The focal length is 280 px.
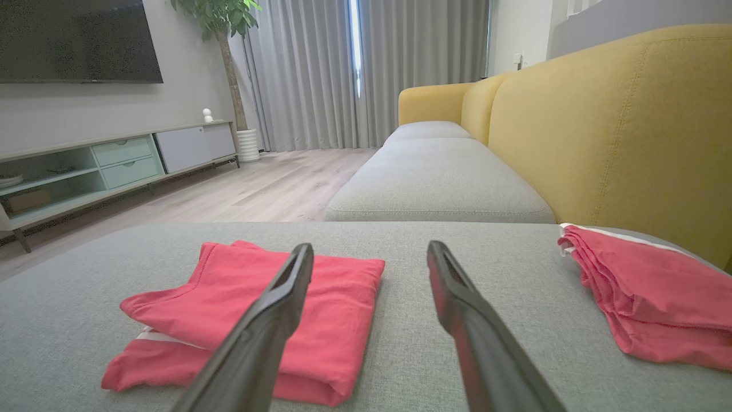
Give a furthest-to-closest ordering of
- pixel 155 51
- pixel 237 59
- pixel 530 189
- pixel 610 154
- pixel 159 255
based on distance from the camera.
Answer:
pixel 237 59
pixel 155 51
pixel 530 189
pixel 610 154
pixel 159 255

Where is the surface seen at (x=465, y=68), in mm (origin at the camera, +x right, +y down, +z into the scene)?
(1114, -1800, 3144)

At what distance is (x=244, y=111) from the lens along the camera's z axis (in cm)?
353.5

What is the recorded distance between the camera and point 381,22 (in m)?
3.132

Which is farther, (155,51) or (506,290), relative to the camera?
(155,51)

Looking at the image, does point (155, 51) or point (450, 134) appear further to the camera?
point (155, 51)

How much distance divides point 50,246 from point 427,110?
2.823 meters

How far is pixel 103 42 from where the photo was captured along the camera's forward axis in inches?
74.90

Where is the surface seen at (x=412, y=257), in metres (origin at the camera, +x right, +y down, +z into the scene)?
(0.058, 0.037, 0.360)

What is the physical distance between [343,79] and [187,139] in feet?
6.509

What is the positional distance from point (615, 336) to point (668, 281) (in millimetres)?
71

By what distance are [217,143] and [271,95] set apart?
1.403m

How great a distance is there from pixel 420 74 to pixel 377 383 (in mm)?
3658

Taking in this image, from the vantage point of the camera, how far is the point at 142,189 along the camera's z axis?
231.8 centimetres

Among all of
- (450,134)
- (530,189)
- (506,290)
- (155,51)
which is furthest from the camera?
(155,51)

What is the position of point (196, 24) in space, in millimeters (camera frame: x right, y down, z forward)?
(-1716, -2055, 2753)

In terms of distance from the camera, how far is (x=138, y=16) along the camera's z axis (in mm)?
2132

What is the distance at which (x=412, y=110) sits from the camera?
2.640 m

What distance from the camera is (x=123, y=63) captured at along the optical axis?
2.041m

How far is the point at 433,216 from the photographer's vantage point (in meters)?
0.633

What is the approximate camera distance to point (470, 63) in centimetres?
311.0

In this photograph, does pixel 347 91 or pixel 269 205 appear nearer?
pixel 269 205

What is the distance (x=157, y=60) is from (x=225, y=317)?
3033mm
